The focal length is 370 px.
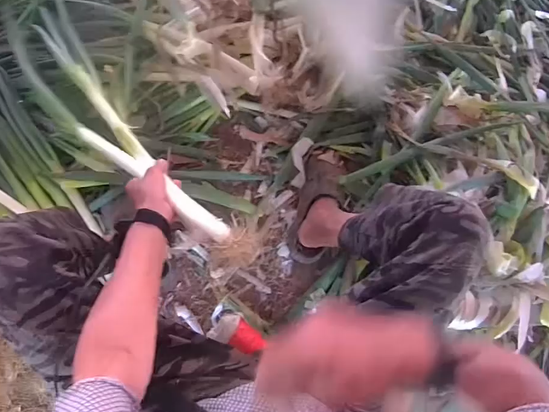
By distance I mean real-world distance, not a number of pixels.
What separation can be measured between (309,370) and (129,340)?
19.7 centimetres

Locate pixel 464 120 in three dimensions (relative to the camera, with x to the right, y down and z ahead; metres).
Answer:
(0.461, -0.197, 0.787)

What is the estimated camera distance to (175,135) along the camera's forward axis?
85.7cm

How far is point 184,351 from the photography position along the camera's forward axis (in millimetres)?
460

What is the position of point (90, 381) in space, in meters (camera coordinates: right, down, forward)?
(-0.159, 0.162, 0.280)

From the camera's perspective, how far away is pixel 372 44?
91.1 cm

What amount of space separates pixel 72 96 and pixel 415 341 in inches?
32.74

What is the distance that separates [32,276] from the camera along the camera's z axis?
364mm

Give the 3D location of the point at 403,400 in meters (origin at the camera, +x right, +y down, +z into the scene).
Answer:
(0.128, 0.173, 0.296)

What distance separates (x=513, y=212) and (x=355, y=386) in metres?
0.586

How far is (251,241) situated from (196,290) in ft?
0.556

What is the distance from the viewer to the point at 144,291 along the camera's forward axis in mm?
406

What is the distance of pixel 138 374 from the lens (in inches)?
13.07

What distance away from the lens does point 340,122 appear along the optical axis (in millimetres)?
904

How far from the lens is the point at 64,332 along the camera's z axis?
370 mm

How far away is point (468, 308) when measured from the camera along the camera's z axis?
573mm
